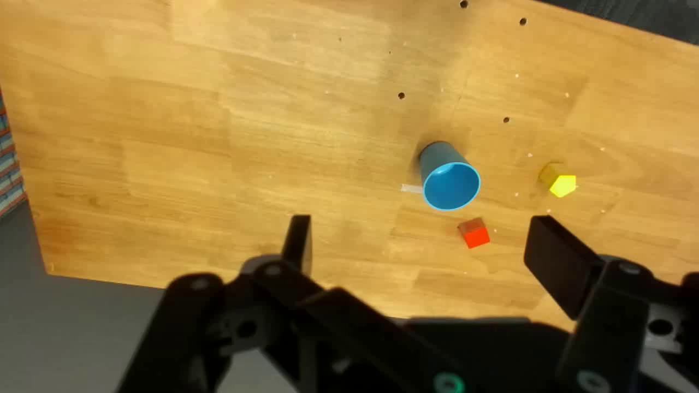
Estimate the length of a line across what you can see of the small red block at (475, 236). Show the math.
Physical size ≈ 4.7 cm
Edge pixels: (469, 220), (479, 246)
Apparent size = √((479 − 469)² + (246 − 220)²) = 28 px
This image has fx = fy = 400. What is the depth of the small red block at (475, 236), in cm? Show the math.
Depth = focal length × physical size ÷ apparent size = 400 × 4.7 ÷ 28 = 67.1 cm
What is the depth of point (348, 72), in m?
0.55
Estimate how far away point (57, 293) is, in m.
1.02
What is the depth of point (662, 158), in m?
0.64
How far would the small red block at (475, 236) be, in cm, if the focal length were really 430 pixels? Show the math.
Depth = focal length × physical size ÷ apparent size = 430 × 4.7 ÷ 28 = 72.2 cm
